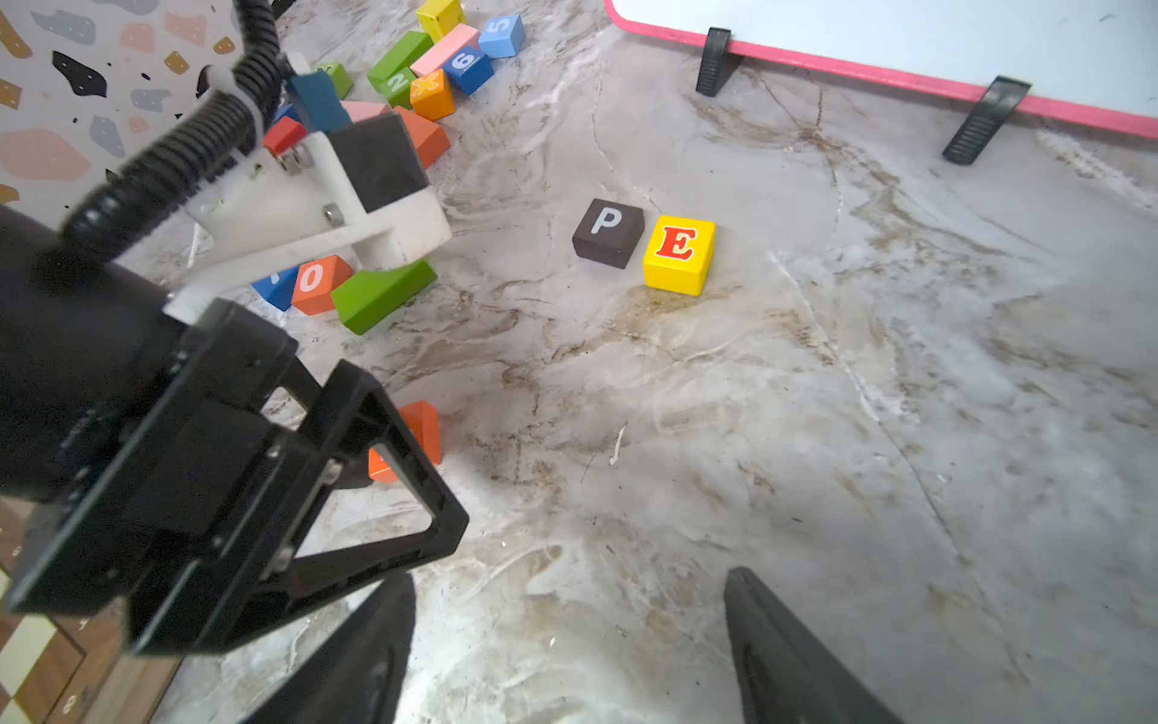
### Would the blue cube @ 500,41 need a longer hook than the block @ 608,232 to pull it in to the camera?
yes

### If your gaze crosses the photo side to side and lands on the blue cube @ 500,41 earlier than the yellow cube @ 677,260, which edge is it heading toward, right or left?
right

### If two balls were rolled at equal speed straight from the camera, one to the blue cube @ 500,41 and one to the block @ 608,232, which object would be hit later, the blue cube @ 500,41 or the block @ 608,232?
the blue cube

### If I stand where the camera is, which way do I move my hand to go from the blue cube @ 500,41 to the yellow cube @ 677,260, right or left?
right

